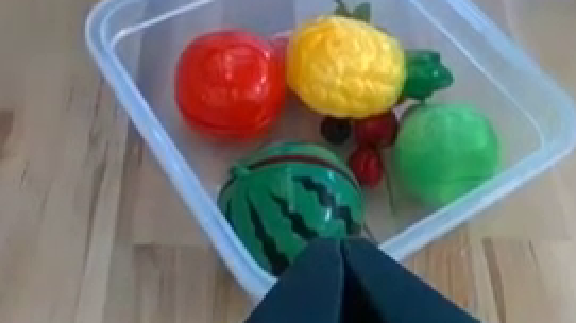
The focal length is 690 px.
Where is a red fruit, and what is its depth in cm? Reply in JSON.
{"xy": [230, 81], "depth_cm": 33.8}
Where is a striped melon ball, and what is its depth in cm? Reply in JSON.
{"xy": [294, 209], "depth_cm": 27.3}
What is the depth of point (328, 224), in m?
0.273
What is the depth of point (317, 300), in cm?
8.0
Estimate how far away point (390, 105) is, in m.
0.347
